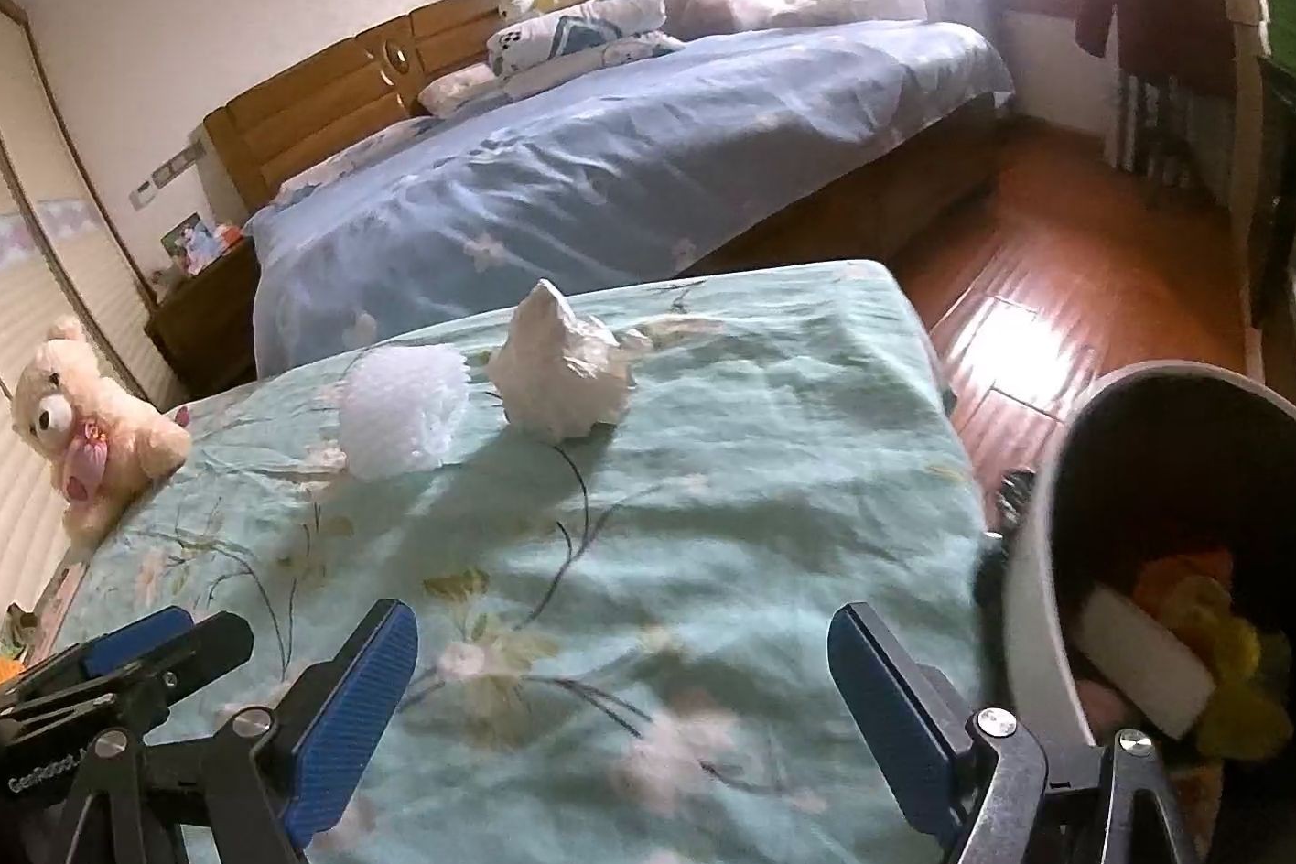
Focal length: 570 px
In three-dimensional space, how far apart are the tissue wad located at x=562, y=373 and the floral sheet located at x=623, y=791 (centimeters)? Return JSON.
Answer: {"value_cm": 16.6}
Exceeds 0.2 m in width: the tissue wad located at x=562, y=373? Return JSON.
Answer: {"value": false}
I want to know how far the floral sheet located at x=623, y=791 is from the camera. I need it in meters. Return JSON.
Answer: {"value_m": 0.146}
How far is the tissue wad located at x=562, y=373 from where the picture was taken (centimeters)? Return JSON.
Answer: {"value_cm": 24.1}
